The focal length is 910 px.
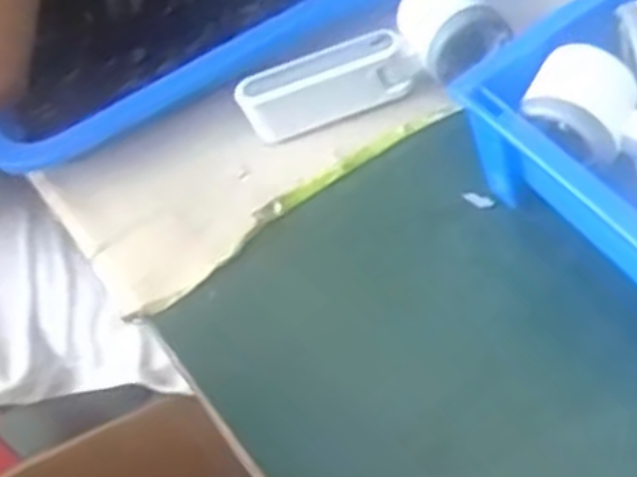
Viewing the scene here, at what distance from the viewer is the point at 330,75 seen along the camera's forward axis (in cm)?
59.5

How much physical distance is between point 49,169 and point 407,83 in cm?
22.4

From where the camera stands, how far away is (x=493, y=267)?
512mm

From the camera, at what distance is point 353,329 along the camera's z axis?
50.6cm

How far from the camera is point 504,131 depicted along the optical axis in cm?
47.8

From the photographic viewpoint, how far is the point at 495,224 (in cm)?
53.7

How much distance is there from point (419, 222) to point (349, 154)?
3.03 inches

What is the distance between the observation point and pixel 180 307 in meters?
0.567

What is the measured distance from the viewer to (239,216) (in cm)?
58.3

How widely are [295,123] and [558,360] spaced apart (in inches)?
9.32

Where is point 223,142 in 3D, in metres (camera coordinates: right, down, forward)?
(-0.052, -0.058, 0.611)

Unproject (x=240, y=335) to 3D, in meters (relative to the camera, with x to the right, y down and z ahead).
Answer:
(-0.039, 0.056, 0.536)

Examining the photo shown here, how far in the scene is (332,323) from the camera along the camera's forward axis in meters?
0.514

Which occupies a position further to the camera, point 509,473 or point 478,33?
point 478,33

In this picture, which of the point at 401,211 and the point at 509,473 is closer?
the point at 509,473

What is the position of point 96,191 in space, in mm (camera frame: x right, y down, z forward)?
(-130, -26, 634)

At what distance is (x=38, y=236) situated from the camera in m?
0.794

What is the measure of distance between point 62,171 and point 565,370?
0.342 meters

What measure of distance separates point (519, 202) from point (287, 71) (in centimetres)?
17.2

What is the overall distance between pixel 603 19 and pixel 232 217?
24.8cm
